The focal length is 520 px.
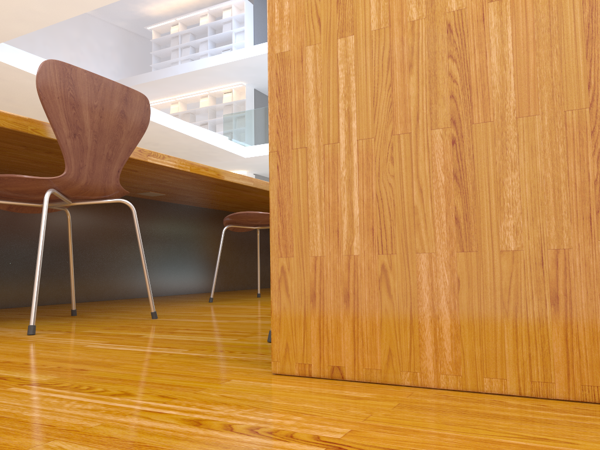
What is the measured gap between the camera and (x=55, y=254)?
7.92 feet

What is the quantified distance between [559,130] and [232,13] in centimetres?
1263

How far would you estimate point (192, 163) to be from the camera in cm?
220

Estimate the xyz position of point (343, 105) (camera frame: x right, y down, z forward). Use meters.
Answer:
(0.06, -0.16, 0.69)

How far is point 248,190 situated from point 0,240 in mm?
1143

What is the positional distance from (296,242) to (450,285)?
213 mm

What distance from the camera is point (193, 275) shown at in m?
3.28

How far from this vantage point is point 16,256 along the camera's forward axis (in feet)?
7.37

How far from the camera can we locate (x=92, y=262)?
2600 millimetres

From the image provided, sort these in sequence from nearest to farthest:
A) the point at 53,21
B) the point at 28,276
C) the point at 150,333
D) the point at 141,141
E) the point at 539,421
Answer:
the point at 539,421 → the point at 150,333 → the point at 28,276 → the point at 53,21 → the point at 141,141

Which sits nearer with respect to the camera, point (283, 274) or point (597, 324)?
point (597, 324)

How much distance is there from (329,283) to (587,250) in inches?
11.9

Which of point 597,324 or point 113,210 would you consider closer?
point 597,324

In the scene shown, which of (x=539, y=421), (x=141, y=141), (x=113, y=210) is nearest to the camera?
(x=539, y=421)

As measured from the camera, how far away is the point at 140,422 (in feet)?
1.65

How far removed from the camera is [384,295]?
0.65 m

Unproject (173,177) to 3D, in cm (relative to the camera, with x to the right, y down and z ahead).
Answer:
(-56, -21, 229)

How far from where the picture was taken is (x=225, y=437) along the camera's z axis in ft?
1.48

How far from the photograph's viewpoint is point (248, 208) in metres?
3.49

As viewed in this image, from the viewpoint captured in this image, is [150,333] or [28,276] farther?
[28,276]

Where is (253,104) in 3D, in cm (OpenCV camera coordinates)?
(-108, -278, 1201)

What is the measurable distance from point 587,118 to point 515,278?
19cm

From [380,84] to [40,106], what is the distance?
8.24 meters
